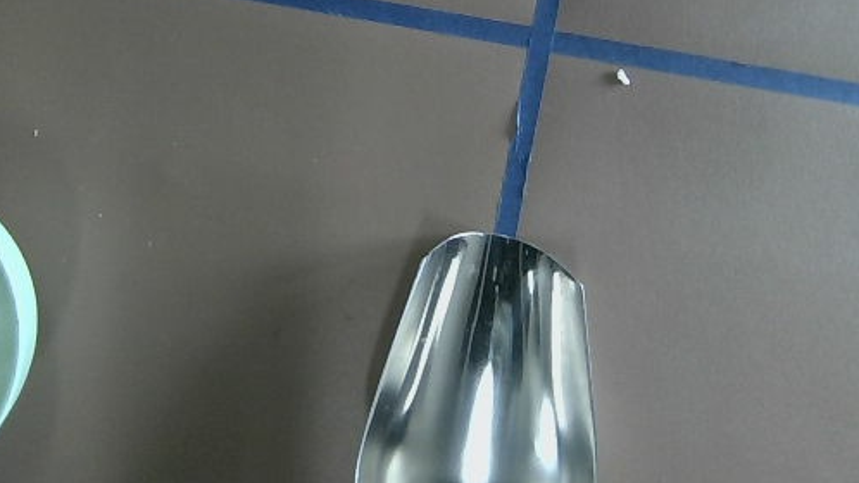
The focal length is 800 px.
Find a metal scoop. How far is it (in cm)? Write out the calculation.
Pixel: (475, 475)
Edges: (375, 399), (590, 399)
Apparent size = 590 − 375 = 215 px
Physical size ≈ 9.3 cm
Depth = focal length × physical size ÷ apparent size = 800 × 9.3 ÷ 215 = 34.6 cm
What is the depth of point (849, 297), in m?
0.357
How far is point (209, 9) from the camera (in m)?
0.358
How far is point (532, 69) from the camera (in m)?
0.357
